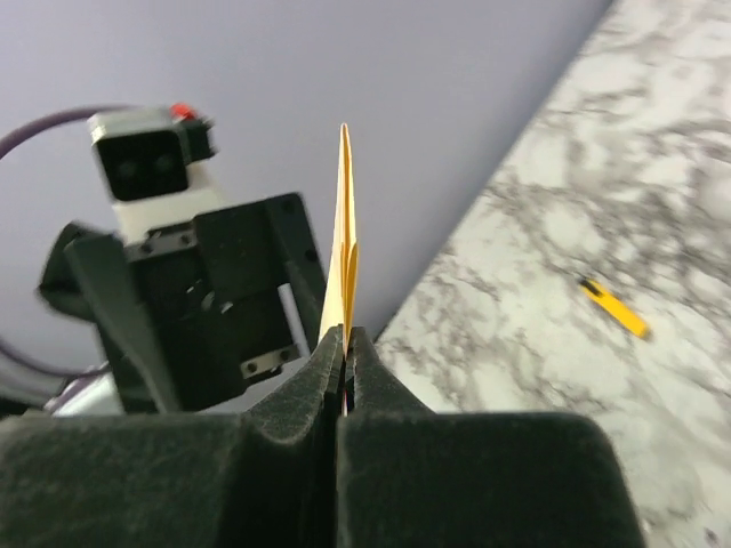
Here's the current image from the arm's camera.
- pixel (254, 69) vs pixel (557, 64) farther: pixel (557, 64)
- measured depth of pixel (149, 94) (cm): 59.6
- farther from lens, pixel (623, 226) or pixel (374, 171): pixel (374, 171)
- pixel (650, 80) camera depth (cm): 54.5
- range to pixel (342, 17) (cm): 61.6
- distance from pixel (342, 17) to pixel (650, 80) (cm): 40.8
- true distance pixel (623, 226) to pixel (254, 69) (cm): 51.5
